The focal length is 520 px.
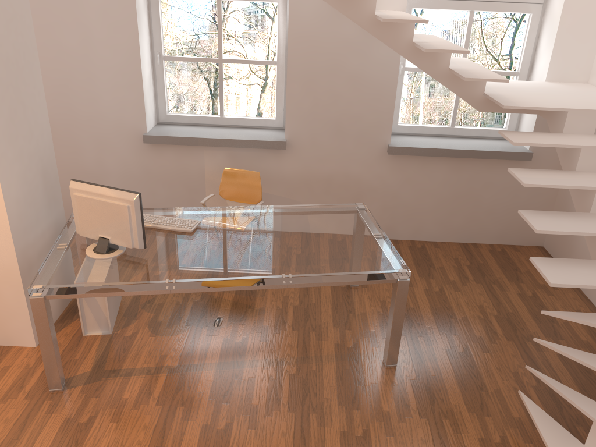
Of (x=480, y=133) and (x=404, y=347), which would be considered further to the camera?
(x=480, y=133)

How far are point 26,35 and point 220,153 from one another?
6.60 ft

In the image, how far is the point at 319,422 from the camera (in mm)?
3049

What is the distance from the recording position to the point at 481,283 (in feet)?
15.0

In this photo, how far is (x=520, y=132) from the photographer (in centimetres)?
361

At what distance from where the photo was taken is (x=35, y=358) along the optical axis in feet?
11.3

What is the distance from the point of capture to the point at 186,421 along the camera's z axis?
9.91 ft

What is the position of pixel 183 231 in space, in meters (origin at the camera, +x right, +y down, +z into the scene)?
(-0.80, 0.06, 3.57)

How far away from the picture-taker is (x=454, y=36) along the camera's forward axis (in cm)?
641

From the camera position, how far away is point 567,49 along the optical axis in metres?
4.46

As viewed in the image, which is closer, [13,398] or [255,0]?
[13,398]

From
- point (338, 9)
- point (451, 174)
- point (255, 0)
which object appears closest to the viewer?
point (338, 9)

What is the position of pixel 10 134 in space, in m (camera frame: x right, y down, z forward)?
(-1.74, -0.54, 3.13)

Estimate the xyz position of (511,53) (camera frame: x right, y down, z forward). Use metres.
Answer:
(2.68, -2.13, 6.48)

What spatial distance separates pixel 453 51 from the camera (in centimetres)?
343

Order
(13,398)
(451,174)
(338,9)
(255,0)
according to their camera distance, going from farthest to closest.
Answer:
1. (451,174)
2. (255,0)
3. (338,9)
4. (13,398)

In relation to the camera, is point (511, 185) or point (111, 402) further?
point (511, 185)

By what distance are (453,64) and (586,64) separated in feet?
4.49

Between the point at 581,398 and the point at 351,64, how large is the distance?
312 cm

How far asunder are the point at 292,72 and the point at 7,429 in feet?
11.2

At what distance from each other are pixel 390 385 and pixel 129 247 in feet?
6.19

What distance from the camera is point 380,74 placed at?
4.59 metres

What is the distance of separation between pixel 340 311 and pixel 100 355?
178 cm
